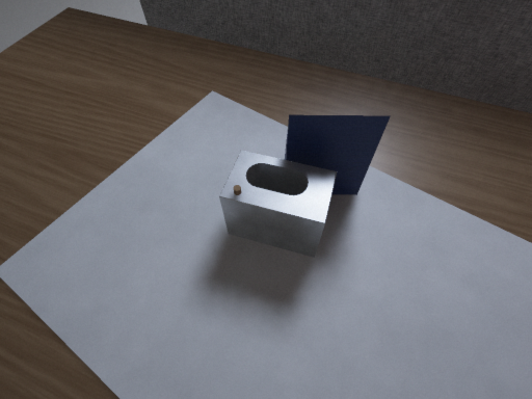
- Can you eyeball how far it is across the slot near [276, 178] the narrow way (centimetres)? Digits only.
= 2.9
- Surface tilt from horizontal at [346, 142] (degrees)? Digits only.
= 90
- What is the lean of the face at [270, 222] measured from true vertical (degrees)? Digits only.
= 0
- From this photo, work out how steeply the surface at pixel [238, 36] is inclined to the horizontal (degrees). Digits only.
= 90
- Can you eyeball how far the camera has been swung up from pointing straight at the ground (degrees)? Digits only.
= 33
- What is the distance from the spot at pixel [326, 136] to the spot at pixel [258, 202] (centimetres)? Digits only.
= 8.8
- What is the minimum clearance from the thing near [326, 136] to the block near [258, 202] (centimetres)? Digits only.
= 1.0
